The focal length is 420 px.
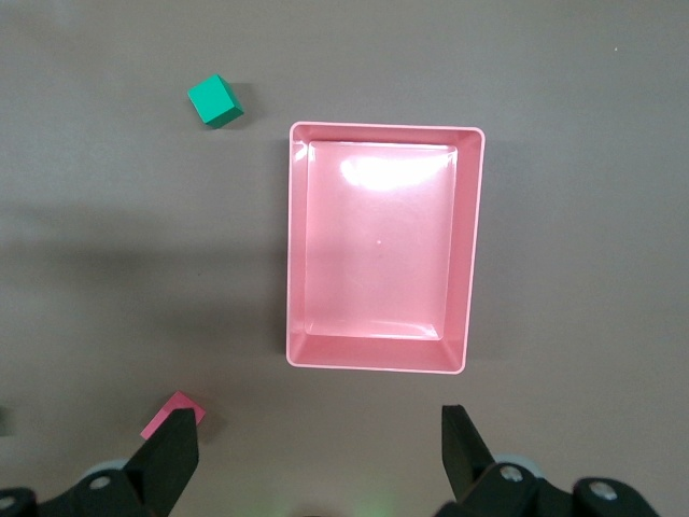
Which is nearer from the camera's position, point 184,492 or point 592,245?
point 592,245

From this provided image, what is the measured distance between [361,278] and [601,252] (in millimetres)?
362

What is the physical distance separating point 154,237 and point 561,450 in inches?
29.06

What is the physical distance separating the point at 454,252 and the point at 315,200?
8.59 inches

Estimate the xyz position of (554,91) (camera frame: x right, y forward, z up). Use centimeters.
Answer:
(29.3, 58.3, 23.9)

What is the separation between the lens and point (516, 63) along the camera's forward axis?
1.899ft

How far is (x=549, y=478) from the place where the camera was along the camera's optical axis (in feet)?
2.253

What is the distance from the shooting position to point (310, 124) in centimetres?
51.6

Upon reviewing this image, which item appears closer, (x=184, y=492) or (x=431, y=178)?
(x=431, y=178)

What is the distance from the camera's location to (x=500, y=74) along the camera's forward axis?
0.583m

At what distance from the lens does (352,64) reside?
1.931 feet

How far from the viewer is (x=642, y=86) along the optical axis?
577 millimetres

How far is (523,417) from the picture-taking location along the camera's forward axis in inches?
26.36

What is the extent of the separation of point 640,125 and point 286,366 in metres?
0.634

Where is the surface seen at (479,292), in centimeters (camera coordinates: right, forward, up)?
(20.3, 63.8, -4.9)

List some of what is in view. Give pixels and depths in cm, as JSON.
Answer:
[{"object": "pink bin", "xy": [469, 248], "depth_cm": 53.9}]

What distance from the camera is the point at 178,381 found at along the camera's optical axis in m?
0.684
